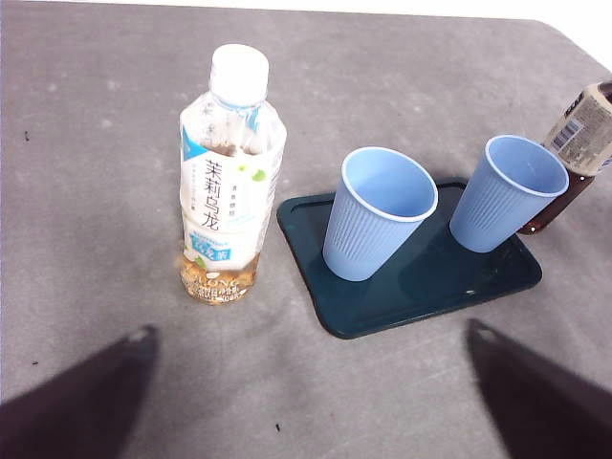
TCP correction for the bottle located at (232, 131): Left by 46 mm, up by 38 mm.
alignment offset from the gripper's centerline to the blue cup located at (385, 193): Right by 66 mm, down by 37 mm.
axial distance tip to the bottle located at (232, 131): 140 mm.
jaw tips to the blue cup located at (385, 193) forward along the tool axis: 281 mm.
